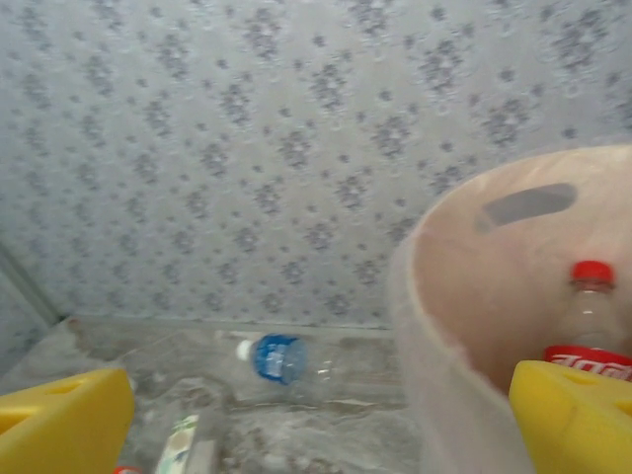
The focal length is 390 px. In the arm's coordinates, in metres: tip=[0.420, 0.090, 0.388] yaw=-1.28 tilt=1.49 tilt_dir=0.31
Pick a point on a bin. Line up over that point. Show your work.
Bin: at (479, 288)
Spot straight below the gripper: below the picture
Offset right in the picture ≈ 0.104 m
Offset up in the picture ≈ 0.197 m
Picture right, in the arm's axes = (cos(yaw), sin(yaw)) = (cos(-1.28), sin(-1.28)) = (0.287, -0.958)
Picture up, in the arm's axes = (-sin(yaw), cos(yaw)) = (0.958, 0.287)
Move = offset right × picture right + offset up × picture up = 0.104 × (0.287, -0.958) + 0.197 × (0.958, 0.287) = (0.219, -0.043) m
Target = tip + move = (0.420, 0.090) + (0.219, -0.043) = (0.639, 0.047) m
Length of the move = √(0.219² + (-0.043)²) = 0.223 m
Lined up before moving (within 0.02 m)? 0.223 ≥ 0.02, so no
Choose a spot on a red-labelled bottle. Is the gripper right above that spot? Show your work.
Red-labelled bottle: at (591, 330)
Spot straight below the gripper: below the picture
Offset right in the picture ≈ 0.192 m
Offset up in the picture ≈ 0.182 m
Picture right, in the arm's axes = (cos(yaw), sin(yaw)) = (cos(-1.28), sin(-1.28)) = (0.287, -0.958)
Picture up, in the arm's axes = (-sin(yaw), cos(yaw)) = (0.958, 0.287)
Move = offset right × picture right + offset up × picture up = 0.192 × (0.287, -0.958) + 0.182 × (0.958, 0.287) = (0.229, -0.132) m
Target = tip + move = (0.420, 0.090) + (0.229, -0.132) = (0.649, -0.042) m
Length of the move = √(0.229² + (-0.132)²) = 0.264 m
Lined up (within 0.02 m)? 0.264 ≥ 0.02, so no
